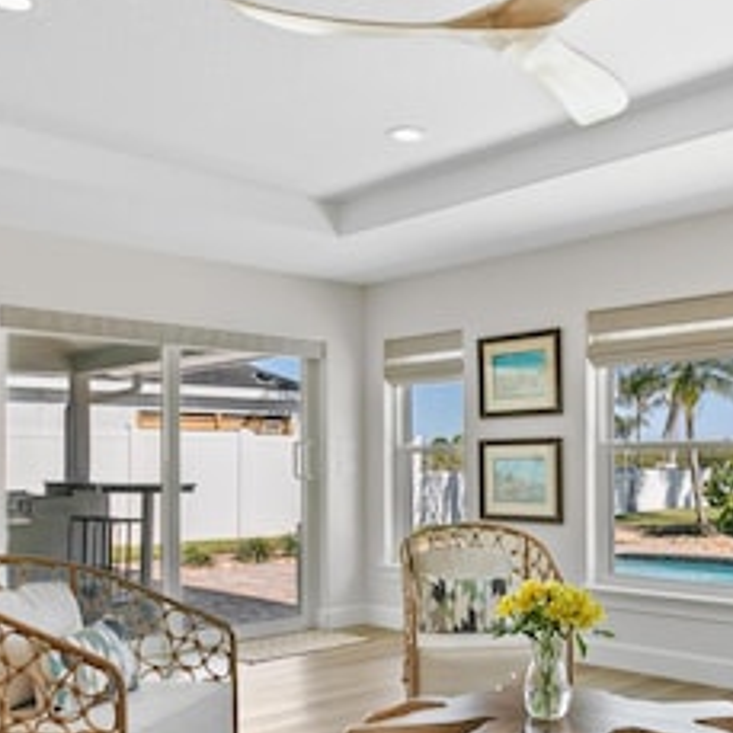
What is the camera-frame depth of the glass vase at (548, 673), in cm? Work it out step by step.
Opposite edges: (548, 634), (548, 723)
True size parallel to the image plane ~ 25.5 cm
Apparent size = 723 - 634 = 89 px
Focal length ~ 960 px
Depth = focal length * true size / apparent size = 960 * 25.5 / 89 = 275.1 cm
